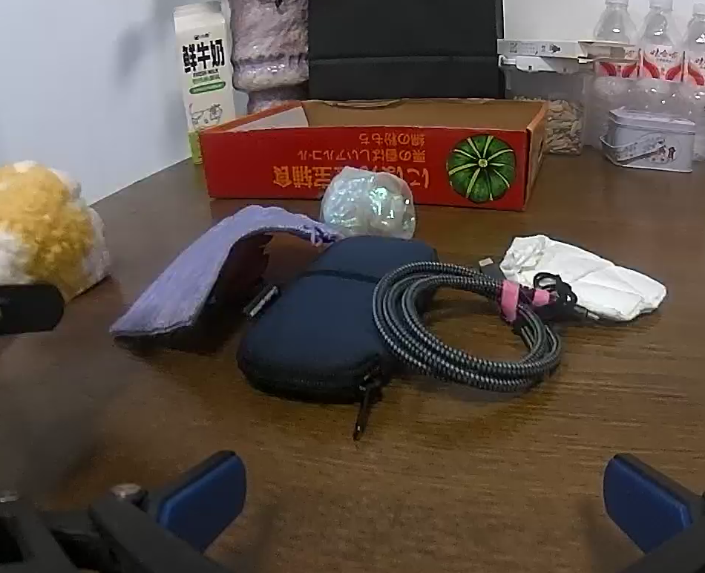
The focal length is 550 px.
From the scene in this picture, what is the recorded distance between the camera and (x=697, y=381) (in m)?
0.220

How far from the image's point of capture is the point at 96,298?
1.208ft

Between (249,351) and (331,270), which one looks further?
(331,270)

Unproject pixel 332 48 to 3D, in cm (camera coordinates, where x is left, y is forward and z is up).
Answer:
(3.3, 68.7, 31.6)

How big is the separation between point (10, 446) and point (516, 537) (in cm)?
23.2

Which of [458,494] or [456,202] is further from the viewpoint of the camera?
[456,202]

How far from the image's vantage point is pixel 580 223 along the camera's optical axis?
416 mm

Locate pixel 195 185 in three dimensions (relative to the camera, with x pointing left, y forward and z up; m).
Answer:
(0.190, 0.638, 0.121)

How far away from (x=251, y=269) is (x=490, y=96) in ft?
1.441

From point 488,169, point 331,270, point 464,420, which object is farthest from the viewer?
point 488,169

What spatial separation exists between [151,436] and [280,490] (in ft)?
0.238

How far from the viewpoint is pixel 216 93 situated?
28.70 inches

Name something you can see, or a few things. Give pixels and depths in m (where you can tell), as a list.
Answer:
- navy zip pouch (329, 319): 0.251 m
- red open cardboard box (374, 163)
- shiny iridescent ball (370, 208): 0.348 m
- purple cloth (203, 274): 0.279 m
- coiled grey cable (463, 326)
- tin (648, 141): 0.568 m

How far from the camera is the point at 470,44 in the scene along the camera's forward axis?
0.618 m

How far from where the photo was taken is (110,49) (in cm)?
92.4

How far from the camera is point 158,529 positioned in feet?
0.249

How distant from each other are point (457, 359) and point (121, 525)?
0.525 feet

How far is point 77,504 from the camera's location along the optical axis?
0.622 ft
